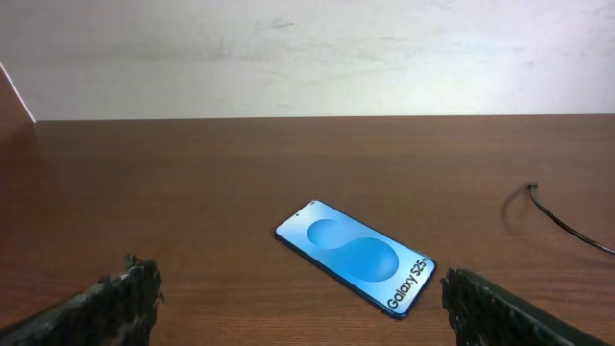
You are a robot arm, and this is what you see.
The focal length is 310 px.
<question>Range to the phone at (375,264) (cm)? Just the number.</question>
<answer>30.4</answer>
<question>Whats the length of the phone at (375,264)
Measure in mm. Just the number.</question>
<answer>155</answer>
